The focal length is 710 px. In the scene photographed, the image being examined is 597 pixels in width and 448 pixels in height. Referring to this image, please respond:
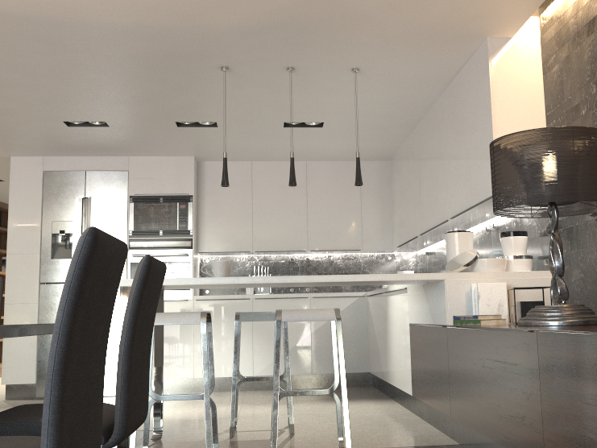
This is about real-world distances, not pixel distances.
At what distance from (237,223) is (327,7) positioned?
13.7 feet

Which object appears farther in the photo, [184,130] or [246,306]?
[246,306]

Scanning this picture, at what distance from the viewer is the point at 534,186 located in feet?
10.8

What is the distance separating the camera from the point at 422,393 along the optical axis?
16.1 ft

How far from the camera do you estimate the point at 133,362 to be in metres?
2.19

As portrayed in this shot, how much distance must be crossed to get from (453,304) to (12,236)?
5135mm

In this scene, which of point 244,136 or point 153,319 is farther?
point 244,136

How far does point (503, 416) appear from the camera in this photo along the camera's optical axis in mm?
3197

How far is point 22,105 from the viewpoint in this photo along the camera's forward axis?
19.2 feet

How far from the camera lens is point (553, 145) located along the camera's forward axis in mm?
3268

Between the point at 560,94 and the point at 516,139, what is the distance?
1023 mm

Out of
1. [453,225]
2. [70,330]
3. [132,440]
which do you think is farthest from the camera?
[453,225]

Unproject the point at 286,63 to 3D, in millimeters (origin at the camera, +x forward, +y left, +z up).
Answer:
(4913, 81, 1115)

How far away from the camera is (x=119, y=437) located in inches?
83.3

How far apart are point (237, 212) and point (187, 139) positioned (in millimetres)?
1220

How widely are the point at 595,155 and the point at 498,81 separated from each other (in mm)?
1279

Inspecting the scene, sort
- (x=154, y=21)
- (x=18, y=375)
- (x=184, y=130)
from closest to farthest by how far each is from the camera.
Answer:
(x=154, y=21) < (x=184, y=130) < (x=18, y=375)

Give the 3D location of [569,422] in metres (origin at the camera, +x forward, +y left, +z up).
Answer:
(2.48, -0.96, -0.71)

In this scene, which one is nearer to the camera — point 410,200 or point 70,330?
point 70,330

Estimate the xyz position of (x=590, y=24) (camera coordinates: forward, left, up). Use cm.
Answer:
(376, -159, 109)

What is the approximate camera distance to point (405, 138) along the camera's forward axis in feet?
23.2

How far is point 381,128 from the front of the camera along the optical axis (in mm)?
6663

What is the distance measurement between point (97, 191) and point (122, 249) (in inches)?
241
